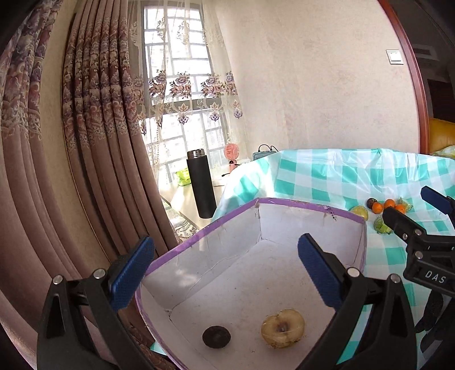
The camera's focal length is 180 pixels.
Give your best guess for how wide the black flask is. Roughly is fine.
0.06 m
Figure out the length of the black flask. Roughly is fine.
0.22 m
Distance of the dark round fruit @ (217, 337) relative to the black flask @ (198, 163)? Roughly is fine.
0.44 m
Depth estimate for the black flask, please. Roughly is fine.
0.51 m
